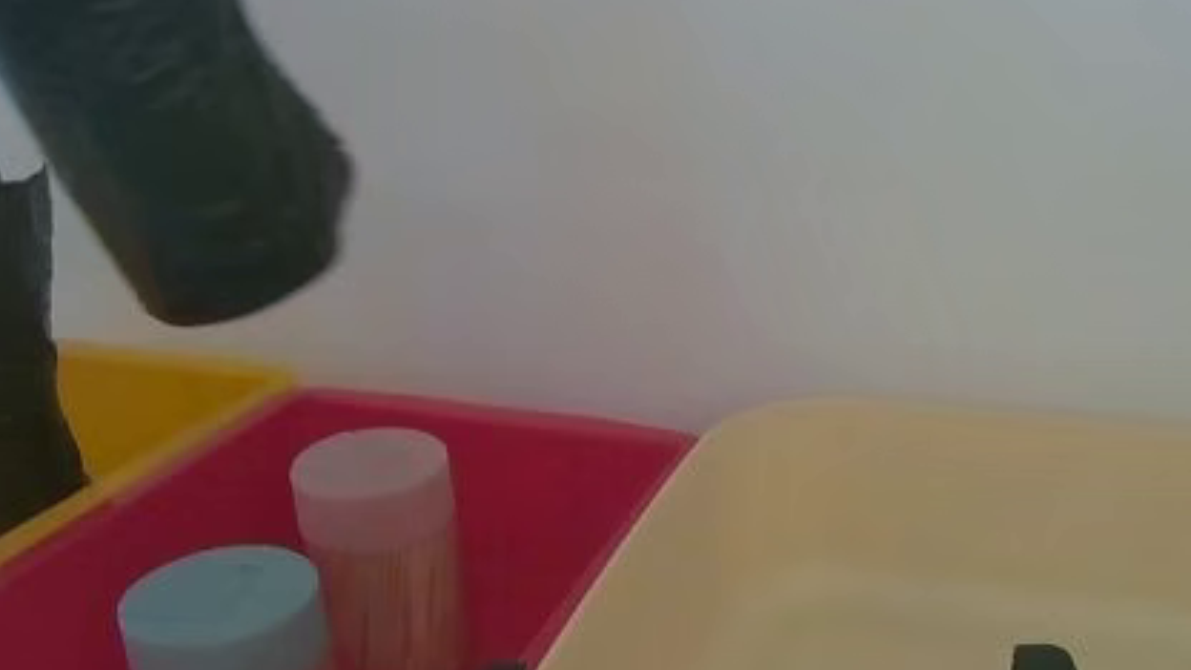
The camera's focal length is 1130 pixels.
The blue lid at x=221, y=625 and the pale pink lid at x=373, y=488: distance?

7.7 cm

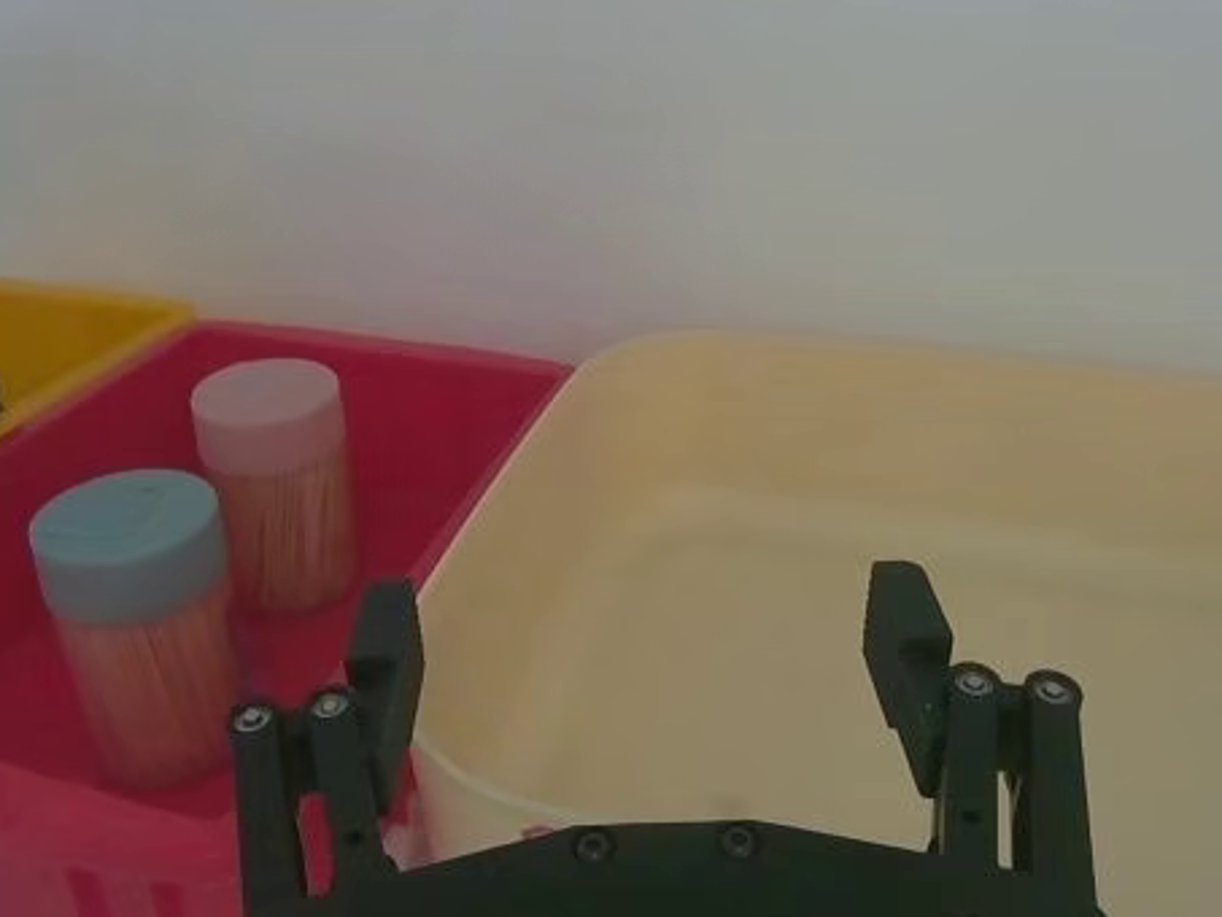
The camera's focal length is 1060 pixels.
The pale pink lid at x=268, y=416 and the blue lid at x=130, y=543: distance?

7.7 cm

